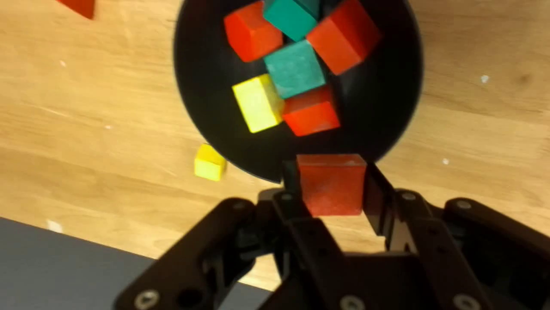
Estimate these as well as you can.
(1) how wide is the yellow five-sided block at (260, 101), more than 5 centimetres? (yes/no)
Solution: No.
(2) please estimate depth for the black bowl at (377, 89)
Solution: 25 centimetres.
(3) At what distance from the camera does the red cube at (344, 37) appear?
Solution: 21 centimetres.
